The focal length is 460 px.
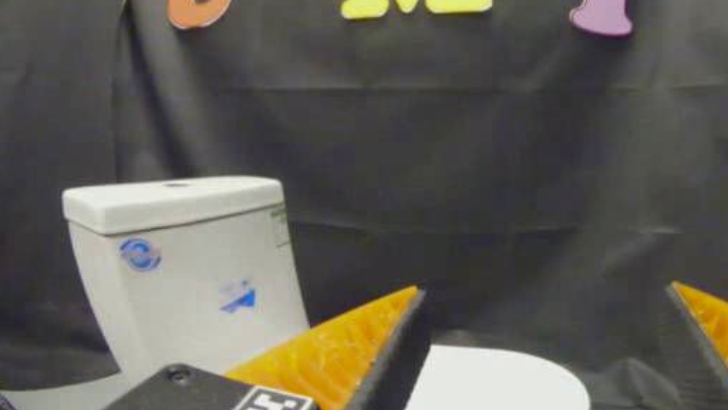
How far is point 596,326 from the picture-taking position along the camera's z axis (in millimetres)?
1045

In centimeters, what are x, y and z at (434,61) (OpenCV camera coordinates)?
(15.5, -38.0, 101.5)

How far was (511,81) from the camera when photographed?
965 millimetres

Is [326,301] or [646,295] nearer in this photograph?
[646,295]

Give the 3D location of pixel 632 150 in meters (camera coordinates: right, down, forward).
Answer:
(0.596, -0.130, 0.894)

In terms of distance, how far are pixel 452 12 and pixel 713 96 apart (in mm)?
634

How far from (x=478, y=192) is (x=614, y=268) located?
0.400 meters

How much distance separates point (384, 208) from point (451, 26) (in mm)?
542

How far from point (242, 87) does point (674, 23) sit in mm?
1134

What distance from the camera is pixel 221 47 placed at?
122.3 centimetres

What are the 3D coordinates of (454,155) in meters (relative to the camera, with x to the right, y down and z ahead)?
(0.216, -0.135, 1.075)

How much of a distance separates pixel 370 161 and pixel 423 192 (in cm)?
15.8

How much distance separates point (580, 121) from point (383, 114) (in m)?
0.477

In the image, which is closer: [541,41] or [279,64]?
[541,41]

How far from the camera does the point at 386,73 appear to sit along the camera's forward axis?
3.494 ft

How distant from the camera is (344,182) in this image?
1.202 meters

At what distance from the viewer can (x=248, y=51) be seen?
1.194 m

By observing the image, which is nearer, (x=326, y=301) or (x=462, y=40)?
(x=462, y=40)

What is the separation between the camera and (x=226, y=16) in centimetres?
119.4

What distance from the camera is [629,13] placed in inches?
31.96

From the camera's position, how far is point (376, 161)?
3.768ft
